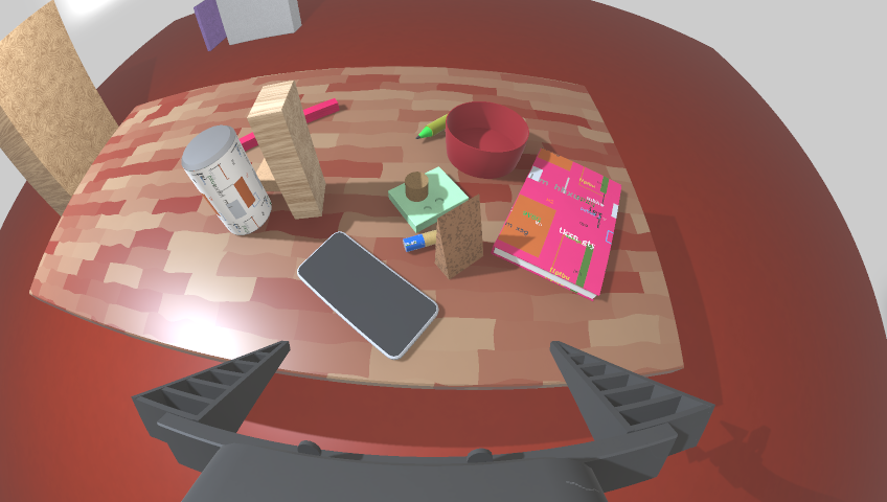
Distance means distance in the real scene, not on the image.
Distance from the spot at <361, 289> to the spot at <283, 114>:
7 inches
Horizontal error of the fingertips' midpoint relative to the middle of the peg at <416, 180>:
8 inches
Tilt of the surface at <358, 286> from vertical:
90°
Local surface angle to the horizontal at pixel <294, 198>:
90°
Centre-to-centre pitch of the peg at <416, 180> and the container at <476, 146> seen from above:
5 inches
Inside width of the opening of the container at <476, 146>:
4 inches
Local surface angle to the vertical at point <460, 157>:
5°
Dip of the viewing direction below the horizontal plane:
59°
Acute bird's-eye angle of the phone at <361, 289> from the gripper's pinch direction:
38°
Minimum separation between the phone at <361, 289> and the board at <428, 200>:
2 inches
